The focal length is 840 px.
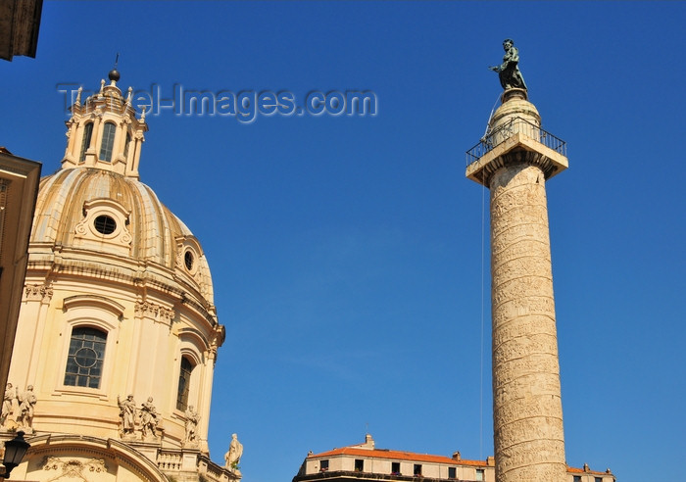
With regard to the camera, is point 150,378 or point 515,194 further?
point 150,378

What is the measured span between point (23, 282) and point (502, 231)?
45.7ft

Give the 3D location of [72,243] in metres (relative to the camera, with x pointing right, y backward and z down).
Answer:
(-10.96, -34.03, 0.10)

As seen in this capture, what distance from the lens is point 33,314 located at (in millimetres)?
31812

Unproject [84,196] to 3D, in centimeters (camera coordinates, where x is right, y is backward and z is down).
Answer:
(-1099, -3578, -190)

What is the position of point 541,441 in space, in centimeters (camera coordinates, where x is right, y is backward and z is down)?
(483, -2045, 487)

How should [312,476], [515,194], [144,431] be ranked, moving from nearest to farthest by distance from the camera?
[515,194], [144,431], [312,476]

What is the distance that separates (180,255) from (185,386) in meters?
5.68

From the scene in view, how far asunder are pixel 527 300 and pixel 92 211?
20.3 metres

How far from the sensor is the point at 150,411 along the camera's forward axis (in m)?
31.2

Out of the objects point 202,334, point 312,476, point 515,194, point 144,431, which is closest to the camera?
point 515,194

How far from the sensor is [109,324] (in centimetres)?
3297

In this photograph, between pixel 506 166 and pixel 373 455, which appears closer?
pixel 506 166

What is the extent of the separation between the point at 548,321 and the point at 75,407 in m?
18.2

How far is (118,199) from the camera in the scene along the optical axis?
36.0 m

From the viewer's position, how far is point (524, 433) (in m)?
20.6

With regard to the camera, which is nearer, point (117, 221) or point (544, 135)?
point (544, 135)

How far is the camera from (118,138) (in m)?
40.4

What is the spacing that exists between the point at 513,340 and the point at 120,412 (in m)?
16.3

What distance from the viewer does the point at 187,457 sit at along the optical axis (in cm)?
2998

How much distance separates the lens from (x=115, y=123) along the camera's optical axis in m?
41.1

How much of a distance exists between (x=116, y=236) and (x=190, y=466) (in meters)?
10.5

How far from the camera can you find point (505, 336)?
22.0 m
